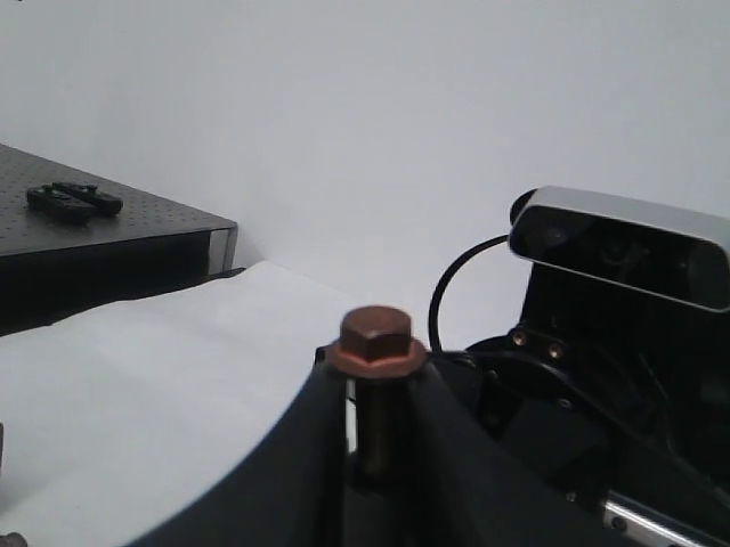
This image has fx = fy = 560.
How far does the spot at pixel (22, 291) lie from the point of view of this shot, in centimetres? 55.5cm
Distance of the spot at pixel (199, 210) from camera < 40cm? No
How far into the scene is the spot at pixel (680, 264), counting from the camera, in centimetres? 15.9cm
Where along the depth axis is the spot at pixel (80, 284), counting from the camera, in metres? 0.621m
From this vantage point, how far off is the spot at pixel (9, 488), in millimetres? 329mm
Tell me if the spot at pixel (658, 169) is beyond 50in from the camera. No
